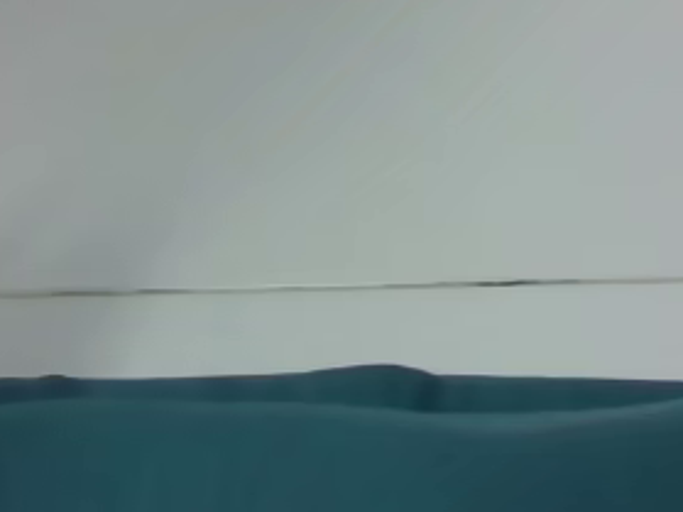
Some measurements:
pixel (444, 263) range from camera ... 0.418 metres.
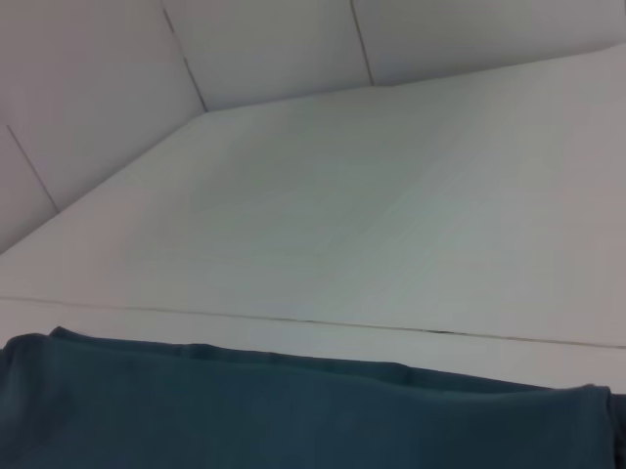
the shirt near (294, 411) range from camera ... 0.404 metres.
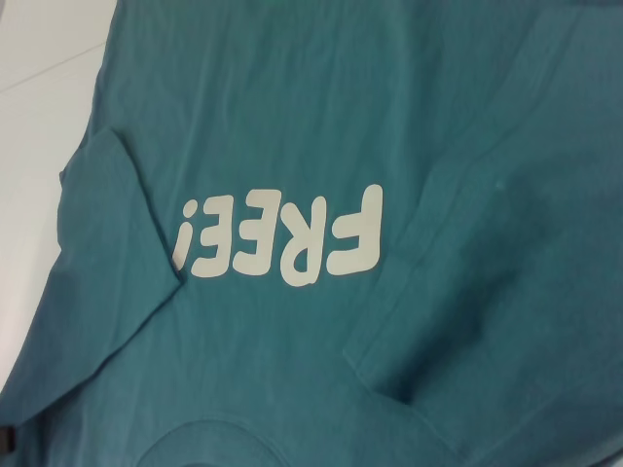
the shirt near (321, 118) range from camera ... 0.357 metres.
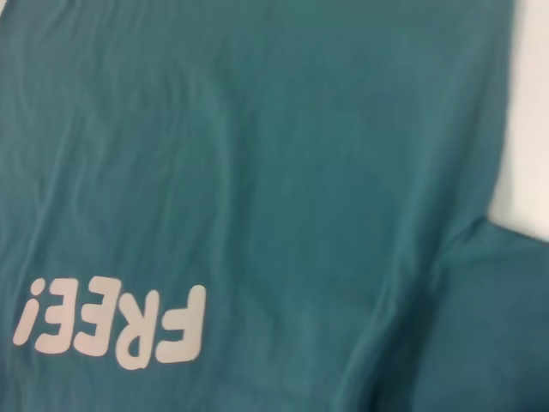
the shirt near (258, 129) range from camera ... 0.355 metres.
